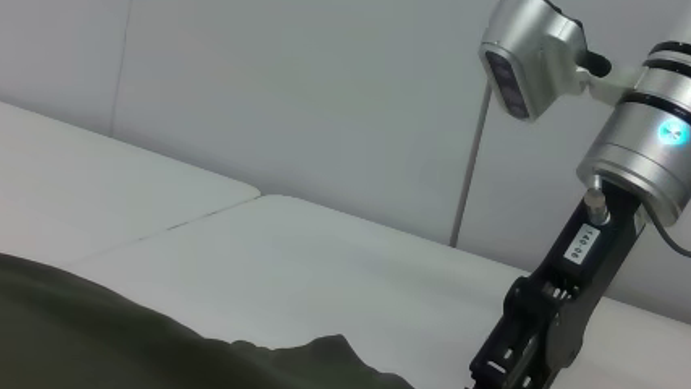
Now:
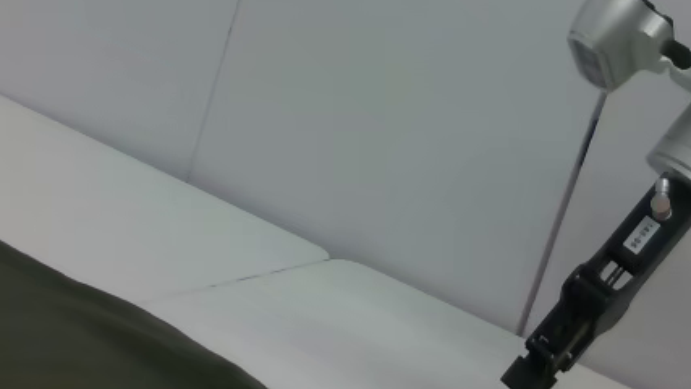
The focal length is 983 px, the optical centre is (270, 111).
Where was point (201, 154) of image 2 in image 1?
[121, 107]
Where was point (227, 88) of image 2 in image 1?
[139, 36]
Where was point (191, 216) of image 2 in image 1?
[117, 171]
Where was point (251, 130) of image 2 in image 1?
[169, 76]
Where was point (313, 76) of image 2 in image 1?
[224, 15]
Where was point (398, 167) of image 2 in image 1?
[320, 97]
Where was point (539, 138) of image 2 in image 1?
[454, 51]
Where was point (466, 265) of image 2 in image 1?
[396, 185]
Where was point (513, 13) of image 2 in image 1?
out of view
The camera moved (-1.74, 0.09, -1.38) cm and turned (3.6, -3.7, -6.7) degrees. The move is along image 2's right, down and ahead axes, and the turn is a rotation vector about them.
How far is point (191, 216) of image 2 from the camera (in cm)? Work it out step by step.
Match in image 1: (117, 171)
Lens distortion: small
Without the rotation = (117, 171) rotated by (-3.6, 3.7, 6.7) degrees = (171, 218)
Parallax in x = 171 - 191 = -20 px
Pixels from centre = 171 - 270 = -99 px
Depth = (focal length · move right - pixels from centre · move ahead) / parallax = (983 · (-1.74) - (-99) · (-1.38)) / (-20) = (-1710.42 - 136.62) / (-20) = -1847.04 / (-20) = 92.4 cm
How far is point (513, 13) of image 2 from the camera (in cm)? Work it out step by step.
Match in image 1: out of view, so can't triangulate
Depth ≈ 86.8 cm
